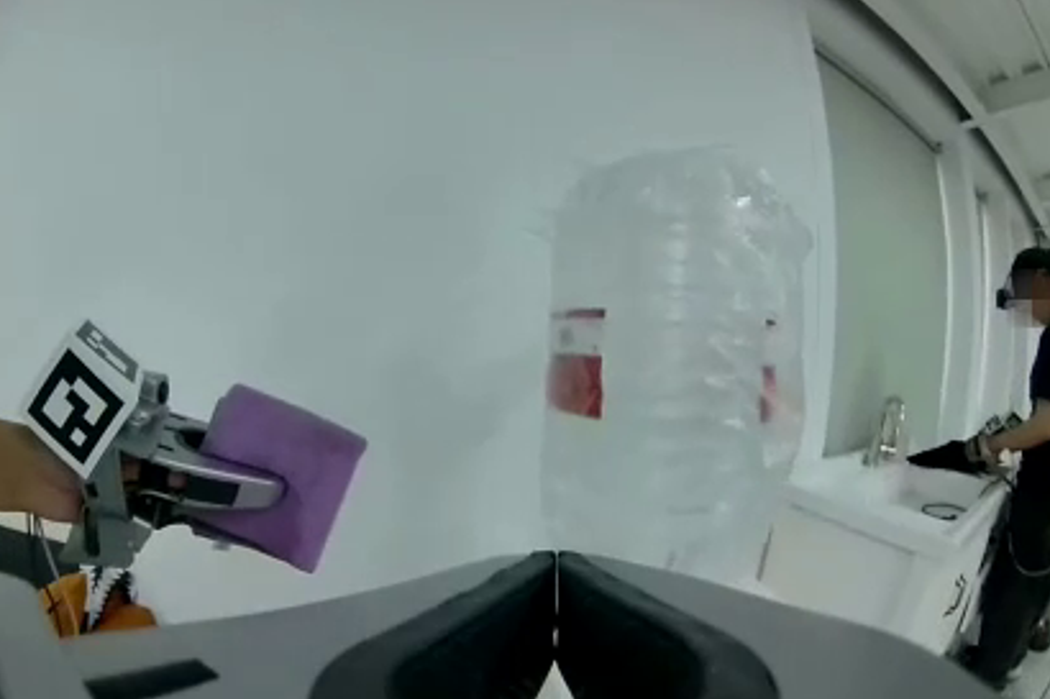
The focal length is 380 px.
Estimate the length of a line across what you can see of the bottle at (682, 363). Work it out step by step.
Physical size ~ 23.9 cm
Opposite edges: (552, 356), (800, 370)
Size in pixels = sqrt((800 - 552)**2 + (370 - 356)**2) = 248 px
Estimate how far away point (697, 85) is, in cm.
87.6
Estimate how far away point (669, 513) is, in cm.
30.7
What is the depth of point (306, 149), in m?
0.60
